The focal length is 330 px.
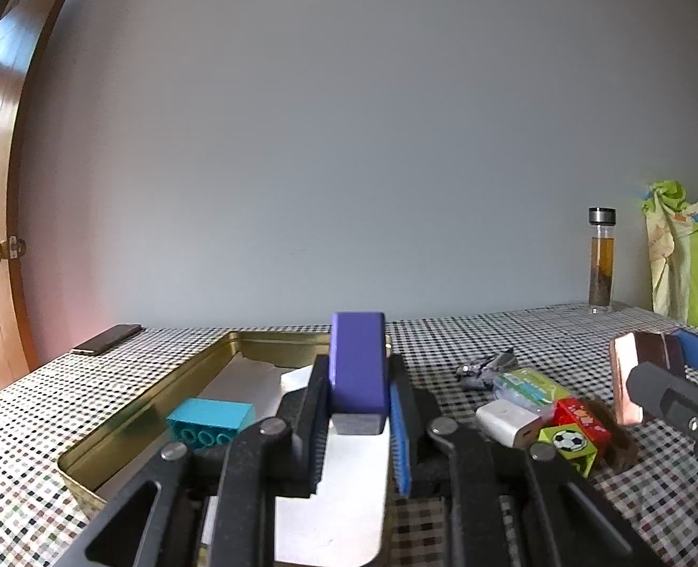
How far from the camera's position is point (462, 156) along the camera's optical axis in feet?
1.82

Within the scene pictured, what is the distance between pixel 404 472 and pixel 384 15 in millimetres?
748

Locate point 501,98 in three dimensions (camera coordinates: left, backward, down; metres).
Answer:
(-0.312, -0.536, -0.381)

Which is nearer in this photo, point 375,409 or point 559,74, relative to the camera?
point 375,409

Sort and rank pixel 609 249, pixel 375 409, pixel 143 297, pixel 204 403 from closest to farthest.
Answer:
pixel 375 409 < pixel 204 403 < pixel 609 249 < pixel 143 297

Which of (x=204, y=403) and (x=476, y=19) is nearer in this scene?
(x=204, y=403)

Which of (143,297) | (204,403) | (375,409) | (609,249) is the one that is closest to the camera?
(375,409)

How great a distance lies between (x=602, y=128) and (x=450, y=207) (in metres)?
0.49

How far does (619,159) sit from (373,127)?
63.2 centimetres

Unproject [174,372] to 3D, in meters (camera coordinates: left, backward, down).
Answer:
(0.159, -0.258, 0.081)

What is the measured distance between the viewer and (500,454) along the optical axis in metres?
0.07

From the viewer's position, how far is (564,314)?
53.7 centimetres

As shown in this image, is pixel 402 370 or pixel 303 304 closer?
pixel 402 370

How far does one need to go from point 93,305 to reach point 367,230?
651mm

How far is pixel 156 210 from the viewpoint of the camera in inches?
22.12

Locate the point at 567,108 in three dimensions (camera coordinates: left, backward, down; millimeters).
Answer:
(-498, -537, -401)

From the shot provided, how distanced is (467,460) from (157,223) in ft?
2.20

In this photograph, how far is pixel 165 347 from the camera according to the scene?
18.34 inches

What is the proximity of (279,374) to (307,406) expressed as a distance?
0.941 feet

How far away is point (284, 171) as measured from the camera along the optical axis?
55.7cm

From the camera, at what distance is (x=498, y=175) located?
0.56 metres

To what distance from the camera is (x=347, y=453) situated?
21.9 cm

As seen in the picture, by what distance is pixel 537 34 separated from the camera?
504 millimetres
